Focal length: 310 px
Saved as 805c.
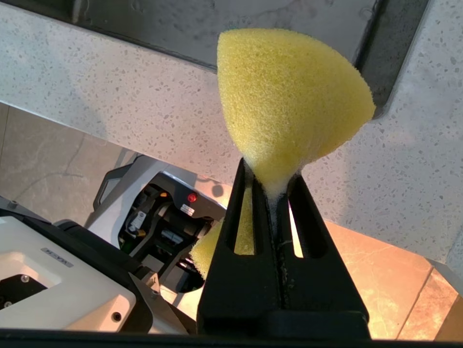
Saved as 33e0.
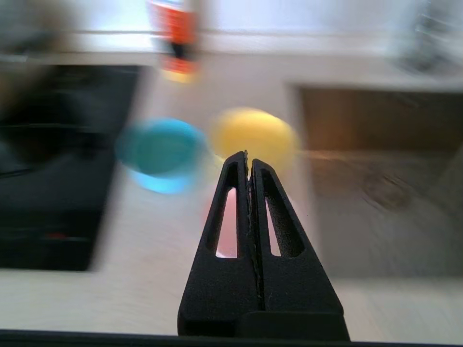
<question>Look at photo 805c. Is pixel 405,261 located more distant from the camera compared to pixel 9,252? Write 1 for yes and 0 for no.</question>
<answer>1</answer>
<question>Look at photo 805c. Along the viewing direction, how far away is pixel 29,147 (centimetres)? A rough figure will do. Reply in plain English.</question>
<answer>The camera is 142 cm from pixel 29,147.</answer>
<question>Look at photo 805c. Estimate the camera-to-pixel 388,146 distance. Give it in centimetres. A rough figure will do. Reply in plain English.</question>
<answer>28 cm, roughly.</answer>
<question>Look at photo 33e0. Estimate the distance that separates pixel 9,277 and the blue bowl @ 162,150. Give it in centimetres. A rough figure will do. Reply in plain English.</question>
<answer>I'd say 27 cm.</answer>
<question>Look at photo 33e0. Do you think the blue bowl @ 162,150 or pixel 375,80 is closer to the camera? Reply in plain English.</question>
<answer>Should be the blue bowl @ 162,150.</answer>
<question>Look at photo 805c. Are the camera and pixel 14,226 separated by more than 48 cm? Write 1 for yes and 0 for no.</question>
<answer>0</answer>
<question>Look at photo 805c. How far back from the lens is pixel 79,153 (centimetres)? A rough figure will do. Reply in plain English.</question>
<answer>About 137 cm from the camera.</answer>
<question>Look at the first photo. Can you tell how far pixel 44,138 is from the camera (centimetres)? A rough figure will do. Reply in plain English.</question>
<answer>Looks like 140 cm.</answer>
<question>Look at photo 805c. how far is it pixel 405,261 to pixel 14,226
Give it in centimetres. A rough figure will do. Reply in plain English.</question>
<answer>The distance is about 125 cm.</answer>
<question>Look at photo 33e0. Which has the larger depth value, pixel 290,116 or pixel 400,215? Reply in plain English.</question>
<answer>It would be pixel 290,116.</answer>
